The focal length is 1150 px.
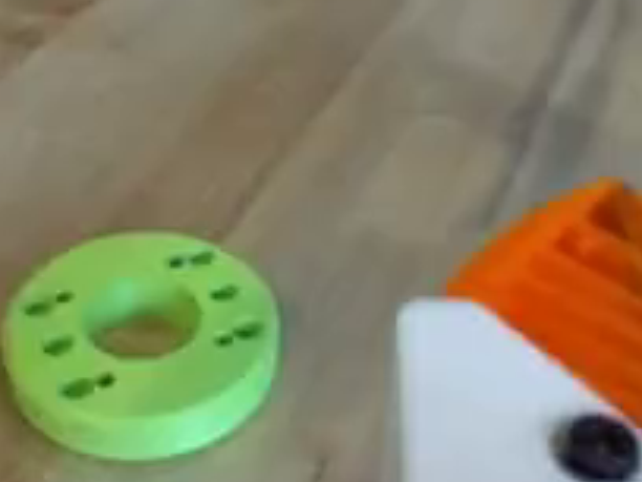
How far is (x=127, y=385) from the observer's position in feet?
1.152

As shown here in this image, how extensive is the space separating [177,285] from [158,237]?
0.076ft

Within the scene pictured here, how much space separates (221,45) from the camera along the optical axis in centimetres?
53.9

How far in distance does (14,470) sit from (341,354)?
11.2cm

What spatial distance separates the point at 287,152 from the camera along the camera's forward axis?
479 mm

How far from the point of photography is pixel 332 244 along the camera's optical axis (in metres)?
0.437

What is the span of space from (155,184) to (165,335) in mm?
91

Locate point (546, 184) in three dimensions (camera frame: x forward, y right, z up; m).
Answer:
(0.471, 0.093, 0.024)

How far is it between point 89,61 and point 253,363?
220 millimetres

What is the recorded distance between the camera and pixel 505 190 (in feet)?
1.531

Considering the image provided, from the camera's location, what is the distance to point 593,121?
1.666 feet

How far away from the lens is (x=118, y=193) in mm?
453

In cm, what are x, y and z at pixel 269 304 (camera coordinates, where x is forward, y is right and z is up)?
(38.1, -1.7, -2.1)

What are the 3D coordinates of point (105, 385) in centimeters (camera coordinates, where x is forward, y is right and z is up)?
(35.4, -6.6, -4.4)

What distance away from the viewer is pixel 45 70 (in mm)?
514

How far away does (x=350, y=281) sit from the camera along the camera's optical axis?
42.1 centimetres

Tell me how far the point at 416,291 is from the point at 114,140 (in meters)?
0.148

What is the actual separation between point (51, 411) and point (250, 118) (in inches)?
7.45
